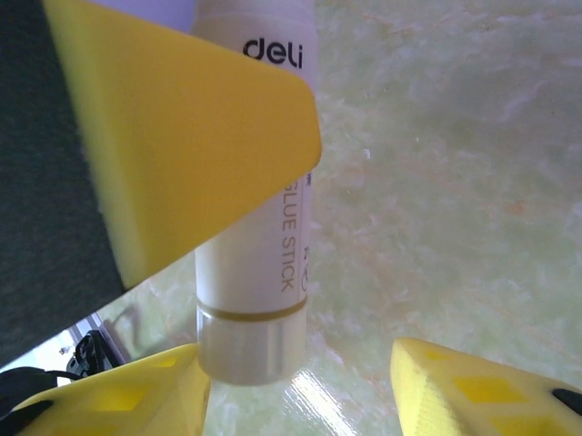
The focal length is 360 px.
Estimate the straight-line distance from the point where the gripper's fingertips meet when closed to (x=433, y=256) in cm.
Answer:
22.5

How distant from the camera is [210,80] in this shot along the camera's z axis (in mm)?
47

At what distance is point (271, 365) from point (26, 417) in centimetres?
4.3

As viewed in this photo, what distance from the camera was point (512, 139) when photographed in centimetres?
28.0

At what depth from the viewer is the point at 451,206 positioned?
0.952 feet

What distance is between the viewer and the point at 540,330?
0.797 feet

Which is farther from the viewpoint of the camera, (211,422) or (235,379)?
(211,422)

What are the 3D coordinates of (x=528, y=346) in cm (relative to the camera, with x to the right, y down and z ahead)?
(16.4, 8.9, 24.4)

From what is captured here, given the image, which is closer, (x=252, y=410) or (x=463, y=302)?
(x=463, y=302)

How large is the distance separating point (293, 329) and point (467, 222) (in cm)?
25.0

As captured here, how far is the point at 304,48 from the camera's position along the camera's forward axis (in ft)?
0.212

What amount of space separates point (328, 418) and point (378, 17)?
15.36 inches

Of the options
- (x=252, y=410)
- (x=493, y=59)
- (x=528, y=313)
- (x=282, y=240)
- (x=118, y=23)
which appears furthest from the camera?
(x=252, y=410)

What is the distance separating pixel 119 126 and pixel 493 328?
28.7 cm

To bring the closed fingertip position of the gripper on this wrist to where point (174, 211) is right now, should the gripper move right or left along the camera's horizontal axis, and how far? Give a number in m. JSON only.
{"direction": "left", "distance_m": 0.017}

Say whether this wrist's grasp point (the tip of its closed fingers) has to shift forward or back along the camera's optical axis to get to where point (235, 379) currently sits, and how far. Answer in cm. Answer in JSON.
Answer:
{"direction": "back", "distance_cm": 2.0}

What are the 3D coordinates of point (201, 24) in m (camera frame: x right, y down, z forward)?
(-0.017, -0.035, 0.063)

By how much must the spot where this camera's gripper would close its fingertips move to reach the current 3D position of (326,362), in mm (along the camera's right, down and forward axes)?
(27, 90, 216)

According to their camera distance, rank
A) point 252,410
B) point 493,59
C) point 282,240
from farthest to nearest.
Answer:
point 252,410
point 493,59
point 282,240

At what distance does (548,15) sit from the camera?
288 mm

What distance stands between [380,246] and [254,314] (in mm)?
255

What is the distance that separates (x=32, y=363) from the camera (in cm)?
51.6

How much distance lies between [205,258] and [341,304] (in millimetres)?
261

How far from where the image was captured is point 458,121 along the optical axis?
30.3 cm

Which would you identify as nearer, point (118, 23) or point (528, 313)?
point (118, 23)

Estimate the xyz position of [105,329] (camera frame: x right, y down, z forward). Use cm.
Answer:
(-24.6, 14.5, 45.8)

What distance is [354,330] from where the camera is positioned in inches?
11.99
